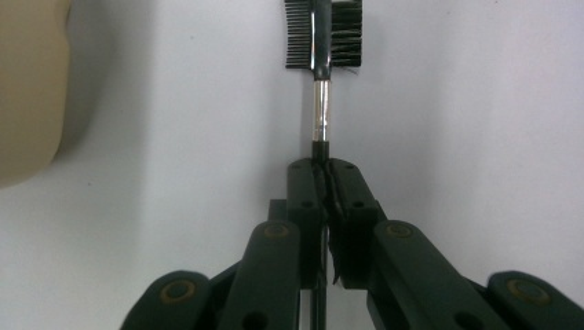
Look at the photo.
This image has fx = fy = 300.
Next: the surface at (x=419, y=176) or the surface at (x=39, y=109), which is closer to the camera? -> Of the surface at (x=419, y=176) and the surface at (x=39, y=109), the one in front from the camera's view is the surface at (x=39, y=109).
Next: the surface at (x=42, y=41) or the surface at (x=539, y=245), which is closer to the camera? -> Of the surface at (x=42, y=41) and the surface at (x=539, y=245), the one in front from the camera's view is the surface at (x=42, y=41).
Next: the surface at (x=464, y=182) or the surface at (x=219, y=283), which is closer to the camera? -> Of the surface at (x=464, y=182) and the surface at (x=219, y=283), the one in front from the camera's view is the surface at (x=219, y=283).
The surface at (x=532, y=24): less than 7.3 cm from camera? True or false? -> False
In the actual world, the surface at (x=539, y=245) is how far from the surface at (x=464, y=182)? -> Taking depth into account, the surface at (x=539, y=245) and the surface at (x=464, y=182) are 4.1 cm apart.
